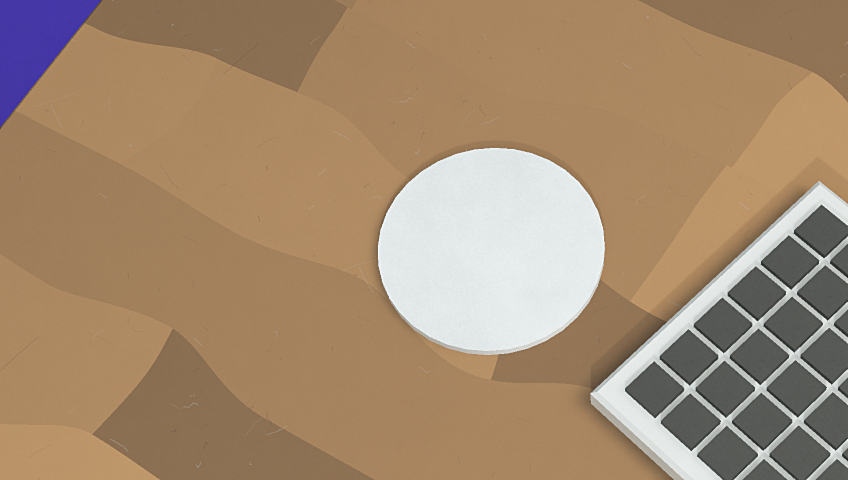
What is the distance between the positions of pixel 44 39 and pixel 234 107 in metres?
1.042

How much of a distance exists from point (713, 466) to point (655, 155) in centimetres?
14.6

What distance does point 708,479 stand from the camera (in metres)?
0.761

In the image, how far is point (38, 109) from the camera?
884mm

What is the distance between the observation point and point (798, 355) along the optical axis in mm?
780

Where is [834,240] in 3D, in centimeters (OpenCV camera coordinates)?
(16.2, 0.0, 79.7)

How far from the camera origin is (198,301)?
0.833 metres

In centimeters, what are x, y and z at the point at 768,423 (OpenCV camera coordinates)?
(13.0, 6.9, 76.6)

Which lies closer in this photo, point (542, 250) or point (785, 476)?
point (785, 476)

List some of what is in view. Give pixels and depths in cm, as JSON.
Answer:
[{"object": "coaster", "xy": [491, 251], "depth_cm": 82.5}]

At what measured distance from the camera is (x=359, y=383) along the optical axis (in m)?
0.809

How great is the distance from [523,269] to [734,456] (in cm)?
11.9

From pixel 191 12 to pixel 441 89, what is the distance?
0.121 metres

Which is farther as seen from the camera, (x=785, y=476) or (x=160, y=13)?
(x=160, y=13)

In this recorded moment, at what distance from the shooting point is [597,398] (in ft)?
2.566

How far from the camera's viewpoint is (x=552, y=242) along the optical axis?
824 mm

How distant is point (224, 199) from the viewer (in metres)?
0.854
